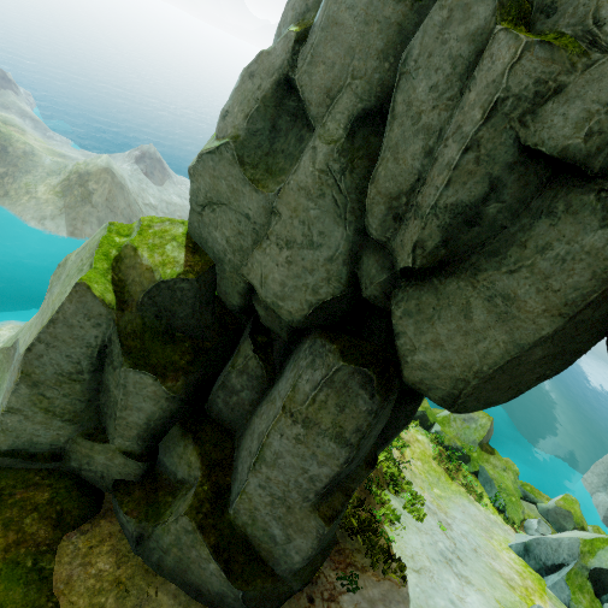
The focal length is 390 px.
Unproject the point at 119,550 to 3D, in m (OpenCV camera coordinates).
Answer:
(-4.37, 5.86, 8.90)

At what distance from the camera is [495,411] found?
156ft

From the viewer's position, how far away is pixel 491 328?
5321 millimetres

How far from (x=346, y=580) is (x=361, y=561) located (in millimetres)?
881

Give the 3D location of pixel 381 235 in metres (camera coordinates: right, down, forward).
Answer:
(1.18, -1.05, 5.97)

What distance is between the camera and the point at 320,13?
18.8 ft

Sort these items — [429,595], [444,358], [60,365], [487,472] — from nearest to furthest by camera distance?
1. [444,358]
2. [60,365]
3. [429,595]
4. [487,472]

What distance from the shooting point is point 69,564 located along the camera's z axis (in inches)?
328

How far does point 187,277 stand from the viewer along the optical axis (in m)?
8.84

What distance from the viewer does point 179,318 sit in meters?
9.40

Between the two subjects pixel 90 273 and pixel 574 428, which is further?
pixel 574 428

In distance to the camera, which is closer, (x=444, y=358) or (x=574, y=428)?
(x=444, y=358)

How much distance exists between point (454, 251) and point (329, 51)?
11.4ft

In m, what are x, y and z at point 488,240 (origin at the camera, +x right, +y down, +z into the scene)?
(2.39, -0.83, 5.09)

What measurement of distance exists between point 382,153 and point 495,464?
23.2 metres

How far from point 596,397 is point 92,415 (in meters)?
88.3

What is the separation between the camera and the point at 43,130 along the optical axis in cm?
4951

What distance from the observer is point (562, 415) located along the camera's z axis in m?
65.3

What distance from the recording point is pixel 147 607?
8.28m

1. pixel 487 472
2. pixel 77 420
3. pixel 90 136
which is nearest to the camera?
pixel 77 420

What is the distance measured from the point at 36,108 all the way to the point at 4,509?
222ft

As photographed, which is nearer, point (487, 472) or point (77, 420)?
point (77, 420)

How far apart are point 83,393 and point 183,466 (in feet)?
9.89
